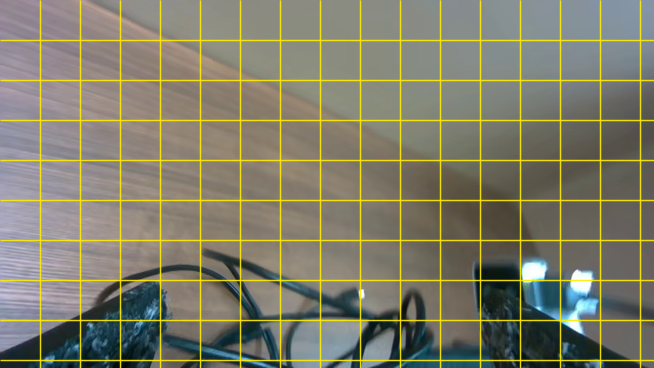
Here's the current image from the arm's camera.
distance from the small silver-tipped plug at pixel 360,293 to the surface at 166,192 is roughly 28.4 cm
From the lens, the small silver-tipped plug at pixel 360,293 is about 46.5 cm away.
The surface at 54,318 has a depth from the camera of 26.6 cm.
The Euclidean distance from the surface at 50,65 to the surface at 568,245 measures 109.4 cm.
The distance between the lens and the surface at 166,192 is 37.1 cm.
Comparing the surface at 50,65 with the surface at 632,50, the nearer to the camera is the surface at 50,65.
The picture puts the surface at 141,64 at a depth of 43.2 cm.
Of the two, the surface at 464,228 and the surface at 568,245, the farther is the surface at 568,245.
